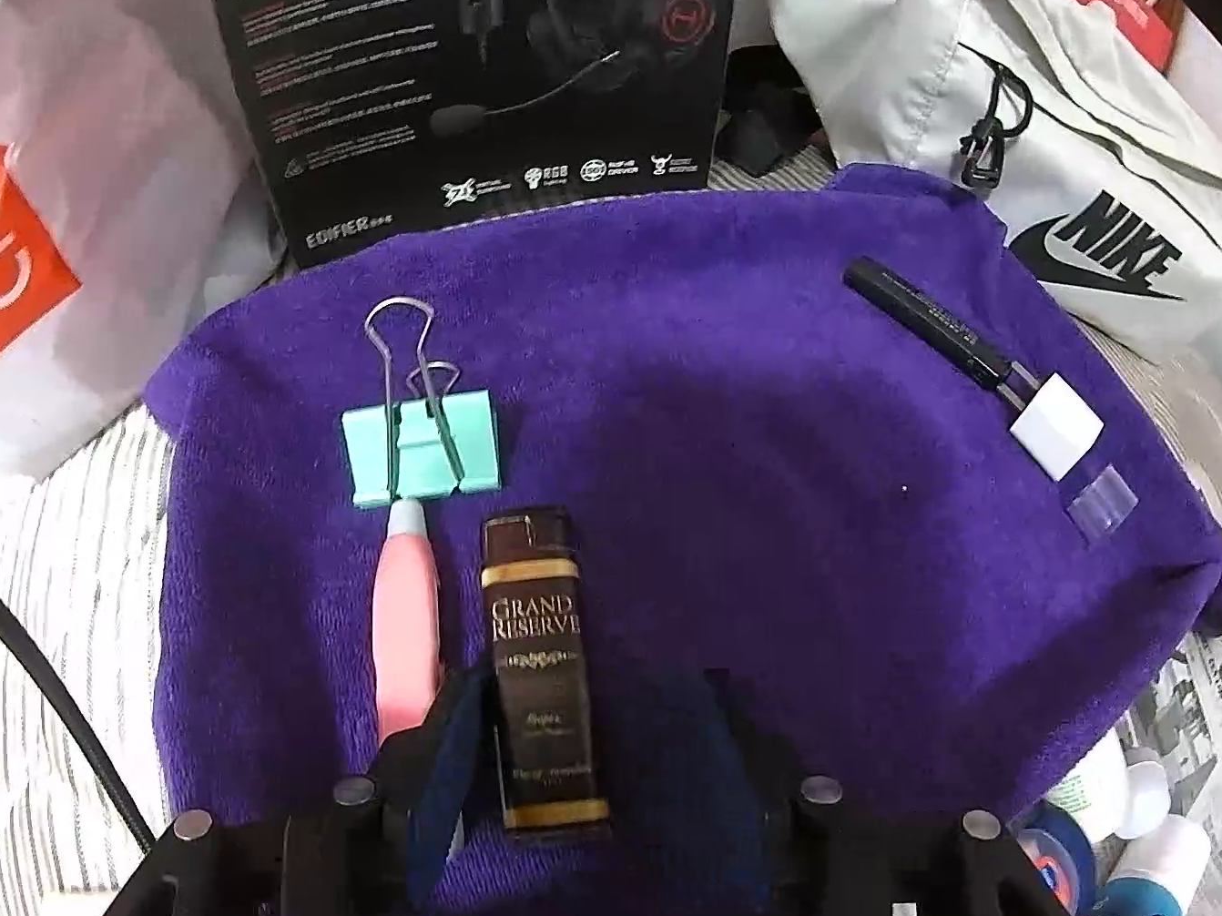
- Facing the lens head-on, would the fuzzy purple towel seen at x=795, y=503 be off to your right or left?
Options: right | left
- left
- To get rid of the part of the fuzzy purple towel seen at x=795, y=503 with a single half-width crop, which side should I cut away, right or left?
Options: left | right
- right
